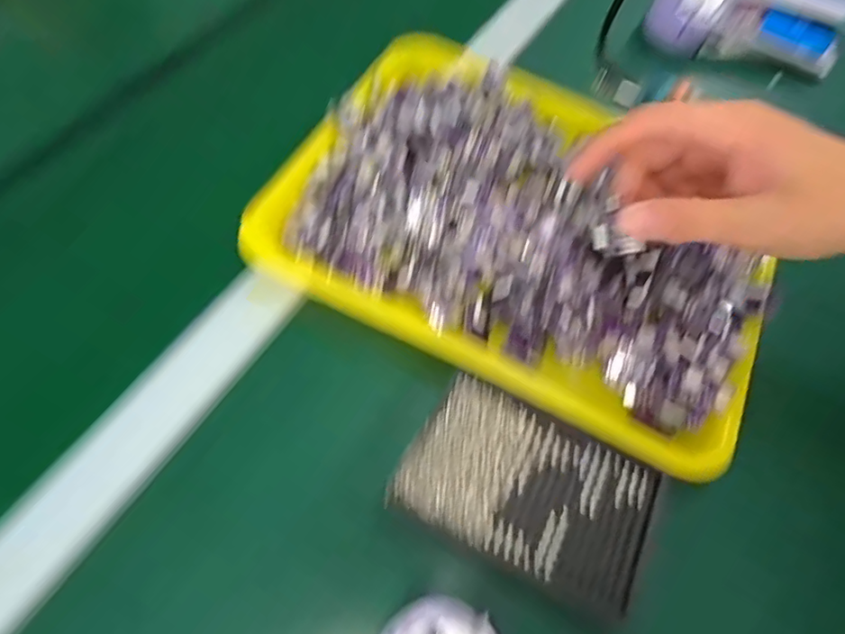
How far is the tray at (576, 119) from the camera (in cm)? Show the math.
Endpoints: (257, 193), (739, 434)
Actual size ≈ 37.7 cm
Size in the image = sqrt((739 - 257)^2 + (434 - 193)^2) = 539 px
Focal length ≈ 550 px
Depth = focal length * actual size / size in the image = 550 * 37.7 / 539 = 38.5 cm
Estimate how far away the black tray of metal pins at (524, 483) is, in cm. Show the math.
Endpoints: (410, 442), (639, 561)
Actual size ≈ 14.8 cm
Size in the image = sqrt((639 - 410)^2 + (561 - 442)^2) = 258 px
Depth = focal length * actual size / size in the image = 550 * 14.8 / 258 = 31.6 cm
